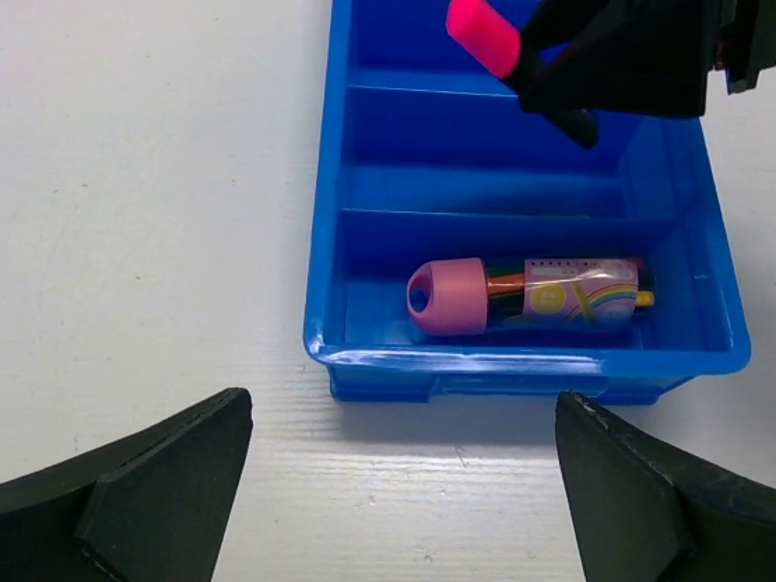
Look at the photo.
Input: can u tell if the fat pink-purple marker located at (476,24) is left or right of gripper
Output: right
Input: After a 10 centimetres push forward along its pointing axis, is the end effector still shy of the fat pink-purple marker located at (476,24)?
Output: yes
